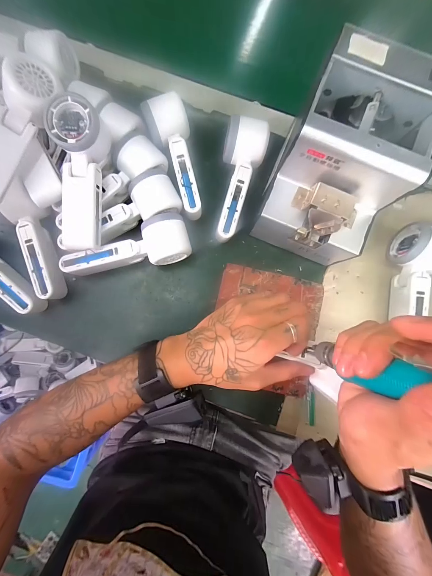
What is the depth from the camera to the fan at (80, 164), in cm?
29.0
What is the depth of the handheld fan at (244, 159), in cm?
33.6
